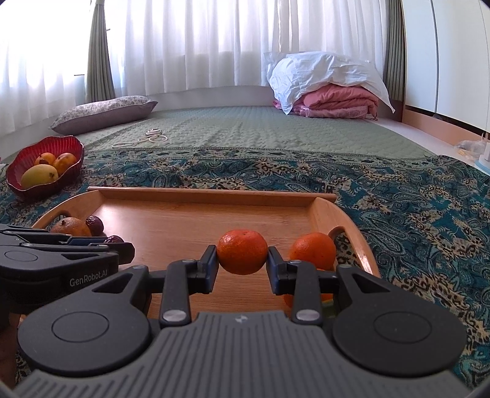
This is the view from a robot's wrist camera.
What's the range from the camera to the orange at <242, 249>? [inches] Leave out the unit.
5

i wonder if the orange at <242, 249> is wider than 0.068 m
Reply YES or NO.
NO

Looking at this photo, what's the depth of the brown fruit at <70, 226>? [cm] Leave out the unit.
18

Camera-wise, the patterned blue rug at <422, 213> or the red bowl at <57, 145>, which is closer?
patterned blue rug

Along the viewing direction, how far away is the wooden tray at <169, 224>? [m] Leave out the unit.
0.26

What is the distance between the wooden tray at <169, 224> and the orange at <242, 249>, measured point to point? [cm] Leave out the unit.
16

